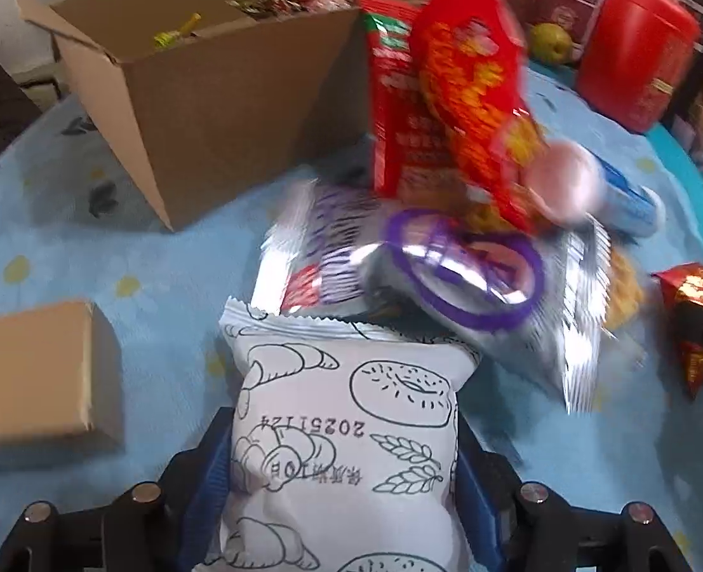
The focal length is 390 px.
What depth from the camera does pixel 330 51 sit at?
0.468ft

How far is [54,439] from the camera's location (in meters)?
0.081

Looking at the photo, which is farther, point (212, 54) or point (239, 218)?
point (239, 218)

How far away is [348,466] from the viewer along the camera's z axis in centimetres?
7.5

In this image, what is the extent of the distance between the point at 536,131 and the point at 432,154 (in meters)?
0.045

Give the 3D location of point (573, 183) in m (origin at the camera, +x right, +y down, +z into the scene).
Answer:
(0.068, -0.032, 0.102)

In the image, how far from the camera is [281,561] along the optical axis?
64 mm

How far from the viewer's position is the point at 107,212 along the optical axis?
0.164m

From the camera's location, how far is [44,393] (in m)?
0.082

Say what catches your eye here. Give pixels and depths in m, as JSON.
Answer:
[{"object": "blue cloth", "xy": [160, 265], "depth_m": 0.152}, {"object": "small box", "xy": [7, 383], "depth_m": 0.079}, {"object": "white bread packet", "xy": [344, 456], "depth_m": 0.076}]

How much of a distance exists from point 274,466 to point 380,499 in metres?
0.023

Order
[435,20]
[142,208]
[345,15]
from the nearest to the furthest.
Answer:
[435,20] < [345,15] < [142,208]

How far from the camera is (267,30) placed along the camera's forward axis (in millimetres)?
116

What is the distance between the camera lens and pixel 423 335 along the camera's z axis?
0.379 ft

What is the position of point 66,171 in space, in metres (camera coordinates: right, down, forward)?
(-0.165, -0.070, 0.176)

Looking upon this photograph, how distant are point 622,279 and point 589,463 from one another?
81 mm

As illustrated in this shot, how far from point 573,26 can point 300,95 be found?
40.8cm
